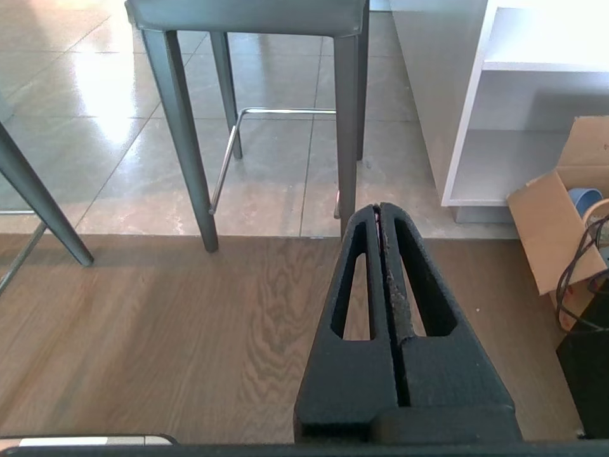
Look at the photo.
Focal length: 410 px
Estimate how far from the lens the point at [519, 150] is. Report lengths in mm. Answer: around 1124mm
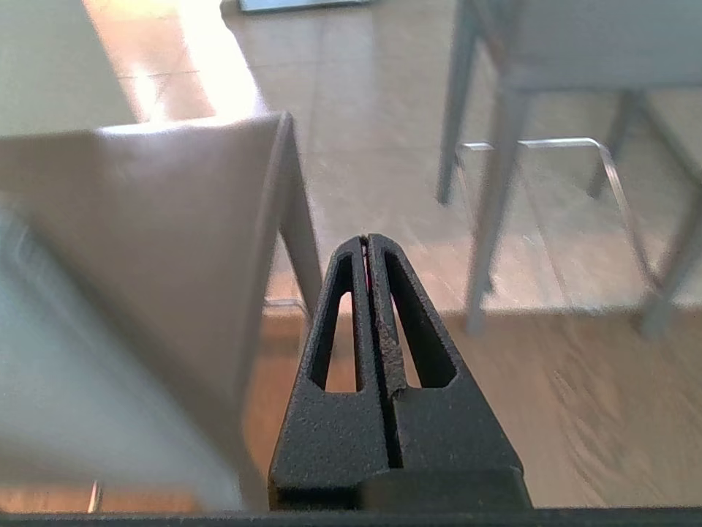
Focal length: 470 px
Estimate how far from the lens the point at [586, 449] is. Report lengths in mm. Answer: around 861mm
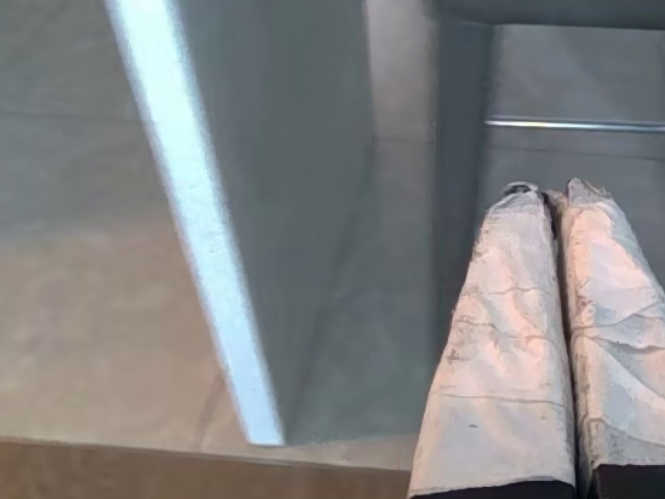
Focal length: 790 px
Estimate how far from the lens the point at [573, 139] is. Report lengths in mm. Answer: around 1305mm
